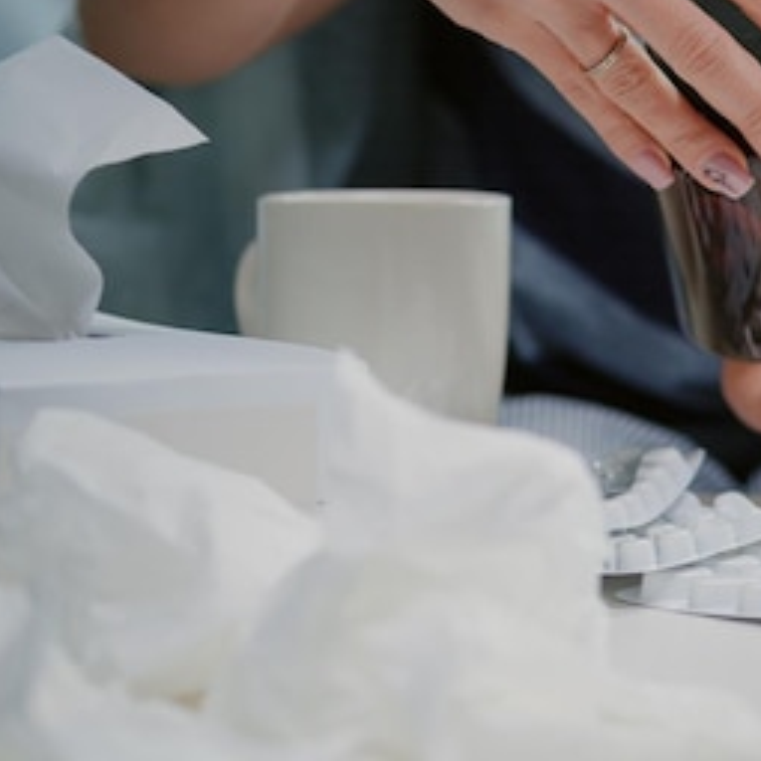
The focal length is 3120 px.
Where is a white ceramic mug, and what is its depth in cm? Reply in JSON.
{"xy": [389, 287], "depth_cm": 111.4}
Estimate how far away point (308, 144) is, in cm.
153.6
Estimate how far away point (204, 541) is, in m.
0.803
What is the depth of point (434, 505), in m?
0.777
